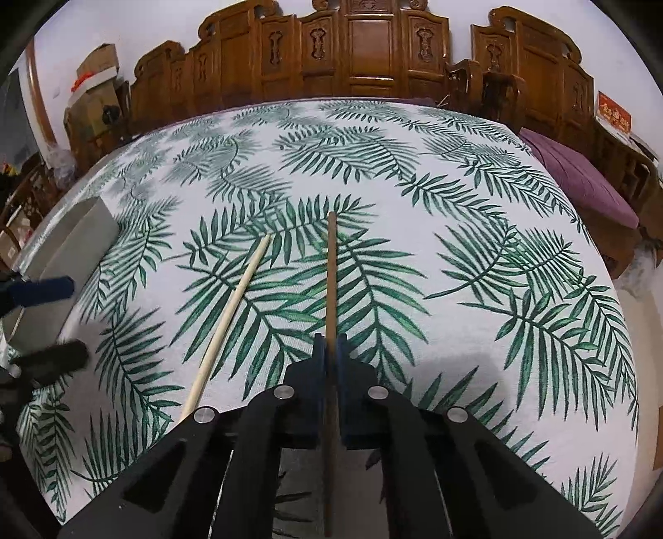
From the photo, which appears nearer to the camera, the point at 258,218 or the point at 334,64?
the point at 258,218

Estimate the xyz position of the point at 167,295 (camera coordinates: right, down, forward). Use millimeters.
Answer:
(-122, 12, 164)

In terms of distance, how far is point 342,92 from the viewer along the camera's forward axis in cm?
93.2

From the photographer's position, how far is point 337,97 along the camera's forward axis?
2.991 feet

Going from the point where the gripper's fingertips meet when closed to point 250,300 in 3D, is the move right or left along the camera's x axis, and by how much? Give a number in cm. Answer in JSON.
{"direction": "left", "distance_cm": 5.2}

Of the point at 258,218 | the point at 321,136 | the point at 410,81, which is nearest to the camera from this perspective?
the point at 258,218

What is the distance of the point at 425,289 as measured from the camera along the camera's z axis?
0.497 ft

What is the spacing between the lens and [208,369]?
0.422ft

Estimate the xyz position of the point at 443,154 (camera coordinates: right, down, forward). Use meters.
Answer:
(0.143, -0.159, 0.271)

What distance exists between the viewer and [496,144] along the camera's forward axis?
0.304m

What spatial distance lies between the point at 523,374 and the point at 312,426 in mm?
124

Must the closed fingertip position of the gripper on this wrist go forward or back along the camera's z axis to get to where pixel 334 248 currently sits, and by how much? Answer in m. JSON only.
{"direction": "forward", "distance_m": 0.045}

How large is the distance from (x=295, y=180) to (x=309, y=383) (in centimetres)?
21.1

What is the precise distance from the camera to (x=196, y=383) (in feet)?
0.403

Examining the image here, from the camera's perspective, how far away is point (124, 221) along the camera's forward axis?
249mm

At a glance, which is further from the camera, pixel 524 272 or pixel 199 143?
pixel 199 143

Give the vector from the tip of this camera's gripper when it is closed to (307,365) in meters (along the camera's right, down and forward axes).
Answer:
(-0.010, -0.003, -0.032)

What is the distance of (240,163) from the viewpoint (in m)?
0.290

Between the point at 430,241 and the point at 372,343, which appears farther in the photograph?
the point at 430,241

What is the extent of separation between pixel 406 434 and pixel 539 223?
24.5 cm

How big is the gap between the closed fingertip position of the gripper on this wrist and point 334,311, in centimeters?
2.3

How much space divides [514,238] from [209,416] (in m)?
0.235

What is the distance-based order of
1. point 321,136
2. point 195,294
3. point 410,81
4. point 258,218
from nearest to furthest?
point 195,294 → point 258,218 → point 321,136 → point 410,81

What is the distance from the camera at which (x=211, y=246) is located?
0.635ft

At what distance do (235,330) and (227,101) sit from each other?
145.7cm

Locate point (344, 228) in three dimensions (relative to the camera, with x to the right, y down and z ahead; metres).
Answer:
(0.011, -0.039, 0.191)

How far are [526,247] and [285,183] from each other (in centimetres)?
23.3
